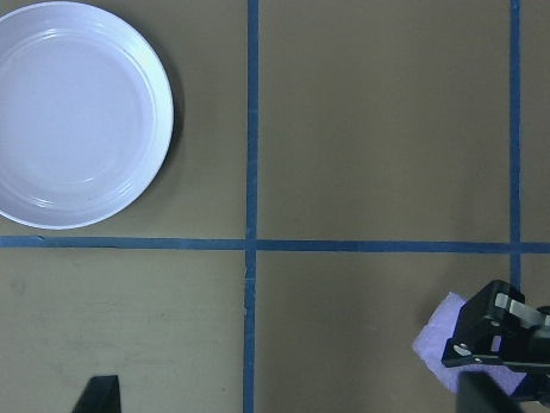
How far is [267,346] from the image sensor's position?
0.500 meters

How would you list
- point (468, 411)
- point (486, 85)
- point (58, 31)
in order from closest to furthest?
point (468, 411)
point (58, 31)
point (486, 85)

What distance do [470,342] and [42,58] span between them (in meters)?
0.425

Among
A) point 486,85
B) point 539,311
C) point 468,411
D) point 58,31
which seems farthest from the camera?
point 486,85

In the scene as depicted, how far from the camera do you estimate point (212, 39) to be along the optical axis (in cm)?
49.8

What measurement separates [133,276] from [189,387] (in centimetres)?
11.1

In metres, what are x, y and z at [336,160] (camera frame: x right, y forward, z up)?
(0.056, 0.504, 0.042)

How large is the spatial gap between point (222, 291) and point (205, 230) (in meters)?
0.057

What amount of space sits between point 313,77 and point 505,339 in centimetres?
26.8

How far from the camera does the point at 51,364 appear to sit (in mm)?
489

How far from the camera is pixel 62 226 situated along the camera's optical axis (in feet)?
1.523

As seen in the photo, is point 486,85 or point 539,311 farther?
point 486,85

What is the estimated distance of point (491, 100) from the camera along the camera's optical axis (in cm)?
51.3

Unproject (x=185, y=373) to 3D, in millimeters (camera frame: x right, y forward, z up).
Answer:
(-81, 496, -149)

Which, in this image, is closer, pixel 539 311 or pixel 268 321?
pixel 539 311

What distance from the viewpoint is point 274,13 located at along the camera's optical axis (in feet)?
1.644

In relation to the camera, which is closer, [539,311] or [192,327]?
[539,311]

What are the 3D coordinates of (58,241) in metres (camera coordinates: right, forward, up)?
(-0.195, 0.489, -0.031)

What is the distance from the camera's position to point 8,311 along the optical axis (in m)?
0.486

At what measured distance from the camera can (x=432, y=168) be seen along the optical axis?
50.9 centimetres

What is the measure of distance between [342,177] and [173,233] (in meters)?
0.162

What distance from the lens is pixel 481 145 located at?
0.512m

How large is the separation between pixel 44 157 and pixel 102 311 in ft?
0.486
